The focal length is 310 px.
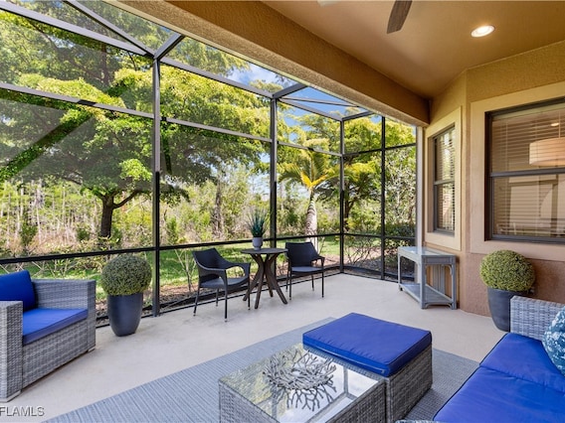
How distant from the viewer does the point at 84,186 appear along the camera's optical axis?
3640mm

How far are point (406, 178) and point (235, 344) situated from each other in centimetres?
428

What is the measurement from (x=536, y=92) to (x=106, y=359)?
5322 millimetres

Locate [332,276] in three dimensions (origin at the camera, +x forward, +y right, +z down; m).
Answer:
(6.35, 1.03, 1.32)

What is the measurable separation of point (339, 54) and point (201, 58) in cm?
199

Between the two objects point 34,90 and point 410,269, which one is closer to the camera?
point 34,90

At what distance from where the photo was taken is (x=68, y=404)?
2.23 m

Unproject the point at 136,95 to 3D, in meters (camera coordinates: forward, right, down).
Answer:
(3.98, -1.81, -1.44)

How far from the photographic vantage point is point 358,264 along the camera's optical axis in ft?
21.1

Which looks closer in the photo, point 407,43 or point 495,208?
point 407,43

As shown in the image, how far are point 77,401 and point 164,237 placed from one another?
2.20 meters

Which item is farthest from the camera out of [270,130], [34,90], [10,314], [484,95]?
[270,130]

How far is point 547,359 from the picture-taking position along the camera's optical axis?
1.85 m

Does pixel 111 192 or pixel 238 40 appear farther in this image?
pixel 111 192

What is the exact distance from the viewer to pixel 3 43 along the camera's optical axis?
3161mm

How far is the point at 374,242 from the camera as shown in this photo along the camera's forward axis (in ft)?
20.1

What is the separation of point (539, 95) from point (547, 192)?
1.12 metres

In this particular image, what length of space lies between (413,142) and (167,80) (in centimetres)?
419

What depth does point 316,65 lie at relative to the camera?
3196mm

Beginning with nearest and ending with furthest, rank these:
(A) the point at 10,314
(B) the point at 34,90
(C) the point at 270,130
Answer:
(A) the point at 10,314, (B) the point at 34,90, (C) the point at 270,130

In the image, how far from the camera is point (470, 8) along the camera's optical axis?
8.97 feet

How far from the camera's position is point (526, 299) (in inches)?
87.8

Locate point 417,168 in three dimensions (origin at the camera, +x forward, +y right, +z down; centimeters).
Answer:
(534, 233, -75)
